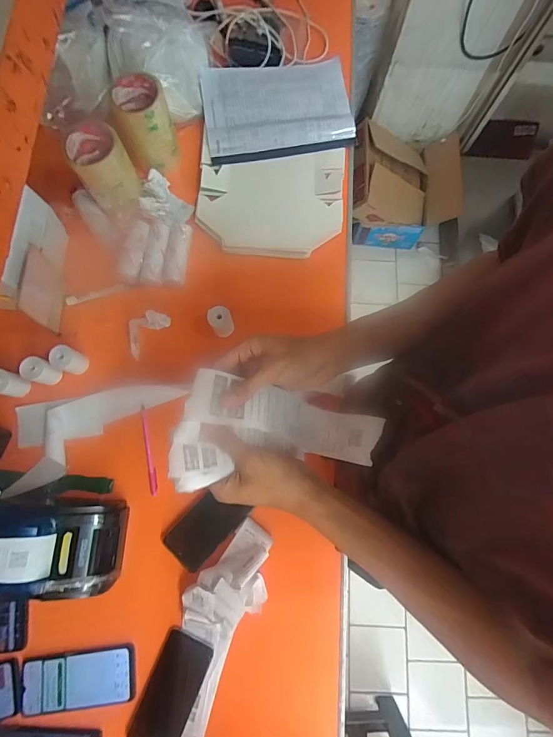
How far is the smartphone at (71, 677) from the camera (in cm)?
53.5
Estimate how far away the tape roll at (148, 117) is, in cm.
65.6
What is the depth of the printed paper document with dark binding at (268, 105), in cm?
72.5
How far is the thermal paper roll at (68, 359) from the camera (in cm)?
61.6
